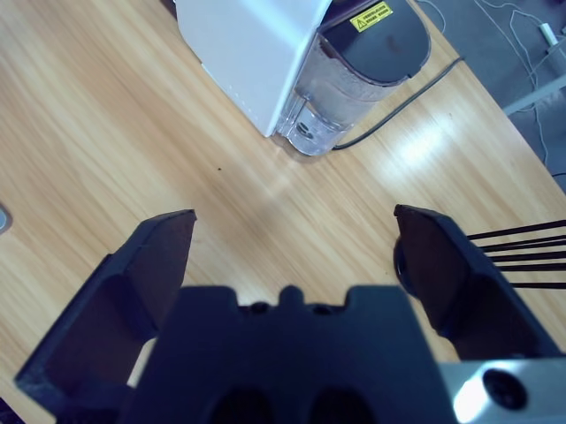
[INFO] 3D dist the surface at x=502, y=51 to the surface at x=540, y=90 (centimeters): 88.4
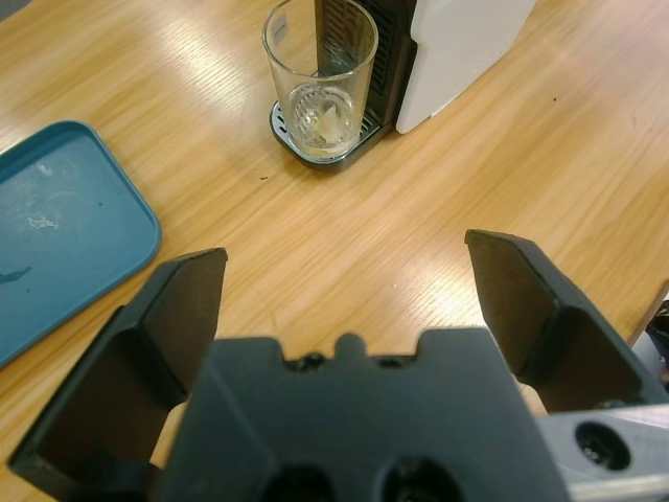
[INFO] 3D dist the thin coffee seen at x=319, y=114 to the tray seen at x=58, y=235 (centimeters): 24.4
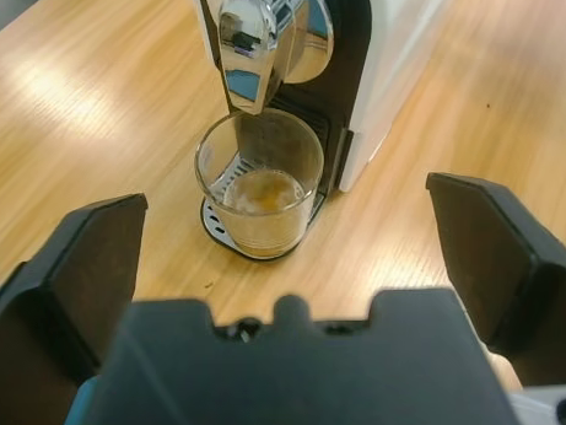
[INFO] 3D dist the surface at x=152, y=141 to the surface at x=140, y=33 (centimeters): 14.5
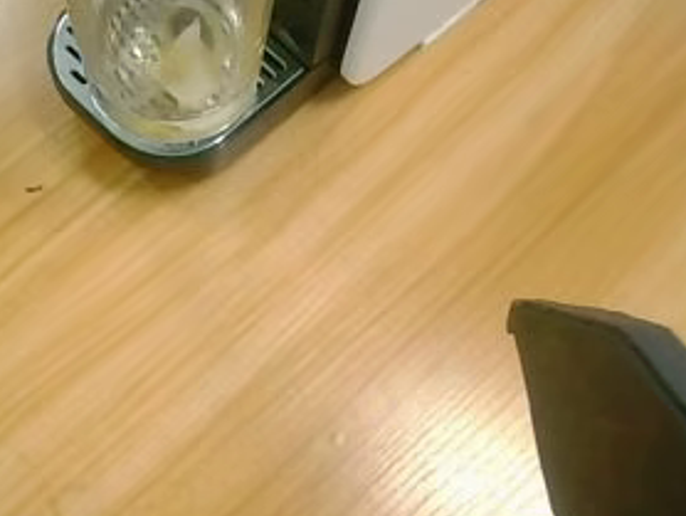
[INFO] 3D dist the surface at x=159, y=77 to the dark drip tray seen at x=117, y=127 (centimeters): 4.0
